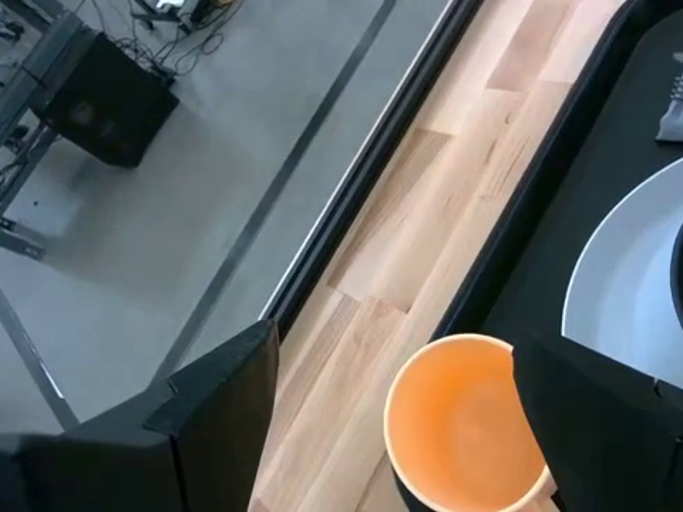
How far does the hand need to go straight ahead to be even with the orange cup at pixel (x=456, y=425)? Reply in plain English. About 14.3 centimeters.
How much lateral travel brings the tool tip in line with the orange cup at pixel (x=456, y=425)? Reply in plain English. Looks like 5.4 centimeters right.
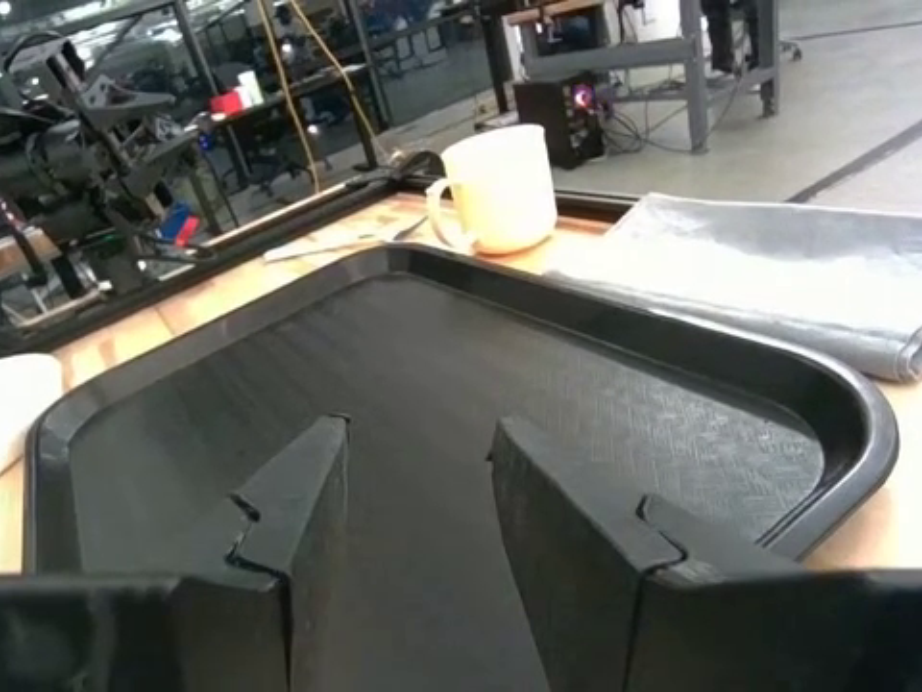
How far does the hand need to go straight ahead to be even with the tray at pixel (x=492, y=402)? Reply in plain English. About 22.5 centimeters.
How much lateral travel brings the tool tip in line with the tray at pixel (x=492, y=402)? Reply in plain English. Looks like 5.6 centimeters right.
